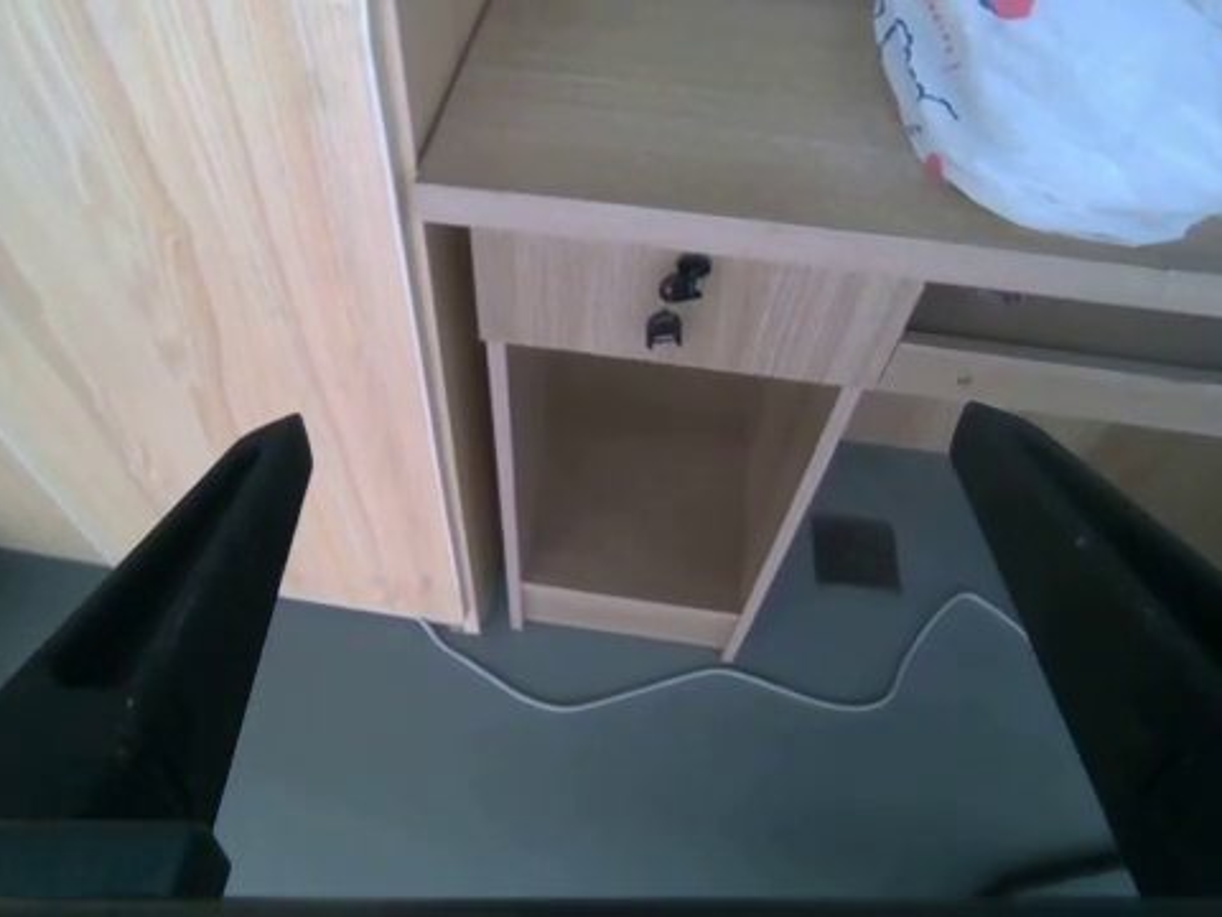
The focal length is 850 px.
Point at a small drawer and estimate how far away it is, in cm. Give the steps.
Location: (800, 322)
Edges: (476, 286), (899, 333)
Apparent size = √((899 - 476)² + (333 - 286)²) = 426 px
Real size ≈ 29.4 cm
Distance from the camera = focal length × real size / apparent size = 850 × 29.4 / 426 = 58.7 cm
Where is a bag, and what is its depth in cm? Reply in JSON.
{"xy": [1095, 110], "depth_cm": 44.5}
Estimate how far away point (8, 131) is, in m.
0.54
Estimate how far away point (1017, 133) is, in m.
0.47
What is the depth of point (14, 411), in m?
0.81
